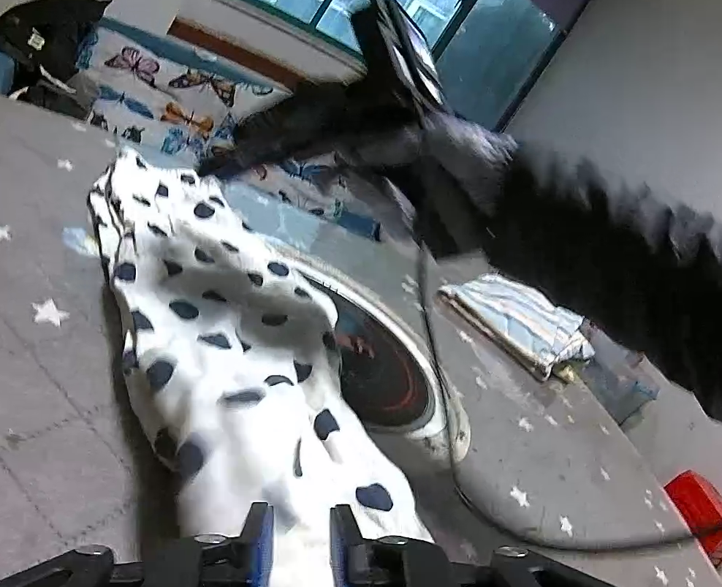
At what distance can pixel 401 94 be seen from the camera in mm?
332

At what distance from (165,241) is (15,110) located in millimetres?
350

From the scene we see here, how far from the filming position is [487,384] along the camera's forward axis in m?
0.617

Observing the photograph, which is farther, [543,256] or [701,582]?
[701,582]

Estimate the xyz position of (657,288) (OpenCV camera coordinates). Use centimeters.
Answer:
(18.9, -1.0, 31.4)

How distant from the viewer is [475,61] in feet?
10.391

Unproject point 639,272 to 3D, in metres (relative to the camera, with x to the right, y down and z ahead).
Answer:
(0.177, -0.019, 0.319)

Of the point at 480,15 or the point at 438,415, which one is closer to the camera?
the point at 438,415

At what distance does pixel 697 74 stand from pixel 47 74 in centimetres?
280.1

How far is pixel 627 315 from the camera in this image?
1.087 feet

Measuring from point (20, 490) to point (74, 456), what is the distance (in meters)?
0.036

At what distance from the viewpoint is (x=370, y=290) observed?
2.159 ft

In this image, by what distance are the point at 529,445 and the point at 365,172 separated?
34.2 cm

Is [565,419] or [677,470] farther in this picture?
[677,470]

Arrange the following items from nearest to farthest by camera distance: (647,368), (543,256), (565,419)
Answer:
1. (543,256)
2. (565,419)
3. (647,368)

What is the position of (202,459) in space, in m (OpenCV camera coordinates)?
(-0.069, 0.071, 0.223)

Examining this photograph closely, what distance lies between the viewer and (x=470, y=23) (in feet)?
9.933

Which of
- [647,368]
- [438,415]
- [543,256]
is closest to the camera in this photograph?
[543,256]

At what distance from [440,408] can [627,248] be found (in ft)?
0.797

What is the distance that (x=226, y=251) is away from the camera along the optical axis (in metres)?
0.477

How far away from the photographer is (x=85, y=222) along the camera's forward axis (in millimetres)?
419

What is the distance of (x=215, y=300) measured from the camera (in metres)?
0.381

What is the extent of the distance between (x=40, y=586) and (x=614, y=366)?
7.172 ft
